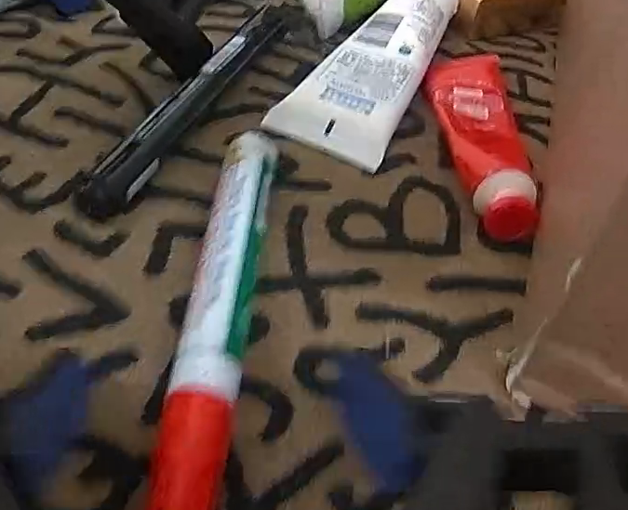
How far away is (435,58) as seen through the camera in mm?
284

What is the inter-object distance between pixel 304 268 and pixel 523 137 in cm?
11.2

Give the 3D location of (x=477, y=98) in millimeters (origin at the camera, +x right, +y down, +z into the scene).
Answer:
(62, -57, 248)

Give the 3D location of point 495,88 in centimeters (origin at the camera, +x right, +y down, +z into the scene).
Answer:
(7.1, -6.2, 25.5)

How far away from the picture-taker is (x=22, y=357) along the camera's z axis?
0.477 feet

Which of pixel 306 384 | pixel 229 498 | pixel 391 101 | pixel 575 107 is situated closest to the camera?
pixel 229 498

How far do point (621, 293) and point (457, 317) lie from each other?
0.051 meters

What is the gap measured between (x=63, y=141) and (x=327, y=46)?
0.118m

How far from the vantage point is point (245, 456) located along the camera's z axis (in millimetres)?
143

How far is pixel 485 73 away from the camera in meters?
0.262

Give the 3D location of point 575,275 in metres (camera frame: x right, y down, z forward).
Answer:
(0.056, 0.005, 0.141)

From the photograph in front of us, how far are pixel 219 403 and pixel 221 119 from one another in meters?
0.124

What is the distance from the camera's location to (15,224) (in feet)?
0.571

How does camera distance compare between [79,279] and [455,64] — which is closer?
[79,279]

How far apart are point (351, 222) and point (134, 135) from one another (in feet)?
0.225

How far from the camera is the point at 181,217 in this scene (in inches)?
7.40

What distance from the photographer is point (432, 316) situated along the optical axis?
0.180 meters

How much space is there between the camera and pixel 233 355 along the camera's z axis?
0.136m

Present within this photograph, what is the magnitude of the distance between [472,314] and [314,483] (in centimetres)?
6.7

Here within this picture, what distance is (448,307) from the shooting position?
0.601 feet

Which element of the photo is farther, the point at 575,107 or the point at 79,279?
the point at 575,107

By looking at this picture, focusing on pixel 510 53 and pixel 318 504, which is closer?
pixel 318 504

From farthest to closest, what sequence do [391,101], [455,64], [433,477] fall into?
1. [455,64]
2. [391,101]
3. [433,477]
